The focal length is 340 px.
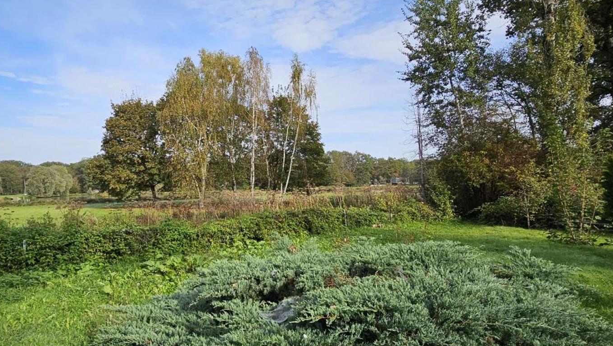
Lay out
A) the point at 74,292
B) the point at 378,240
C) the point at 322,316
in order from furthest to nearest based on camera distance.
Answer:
the point at 378,240
the point at 74,292
the point at 322,316

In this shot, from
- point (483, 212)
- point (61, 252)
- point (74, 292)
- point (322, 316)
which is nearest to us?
point (322, 316)

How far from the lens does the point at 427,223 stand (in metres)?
10.4

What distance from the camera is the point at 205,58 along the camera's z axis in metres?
15.0

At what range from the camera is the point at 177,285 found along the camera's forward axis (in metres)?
4.20

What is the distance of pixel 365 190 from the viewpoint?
14684 millimetres

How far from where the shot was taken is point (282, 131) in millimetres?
21837

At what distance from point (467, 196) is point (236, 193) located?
8.46 metres

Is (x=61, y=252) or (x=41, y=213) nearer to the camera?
(x=61, y=252)

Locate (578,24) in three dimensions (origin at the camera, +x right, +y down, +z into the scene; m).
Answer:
(5.01, -2.81, 7.48)

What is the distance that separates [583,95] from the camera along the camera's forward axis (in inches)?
289

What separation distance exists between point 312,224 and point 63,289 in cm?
578

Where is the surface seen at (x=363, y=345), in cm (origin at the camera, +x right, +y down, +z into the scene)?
(27, 88, 180)

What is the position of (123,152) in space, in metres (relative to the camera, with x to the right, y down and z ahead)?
(-11.87, -1.31, 20.42)

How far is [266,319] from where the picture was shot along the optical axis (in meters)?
2.01

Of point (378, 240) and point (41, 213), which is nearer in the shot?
point (378, 240)

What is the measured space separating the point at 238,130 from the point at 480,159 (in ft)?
35.1

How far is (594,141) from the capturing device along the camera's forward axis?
8881mm

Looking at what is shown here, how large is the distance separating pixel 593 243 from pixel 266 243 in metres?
5.81

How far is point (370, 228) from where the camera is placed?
9.14 meters

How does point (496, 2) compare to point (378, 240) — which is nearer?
point (378, 240)

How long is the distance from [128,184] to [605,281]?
71.4ft

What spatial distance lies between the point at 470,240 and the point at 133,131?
67.8 feet
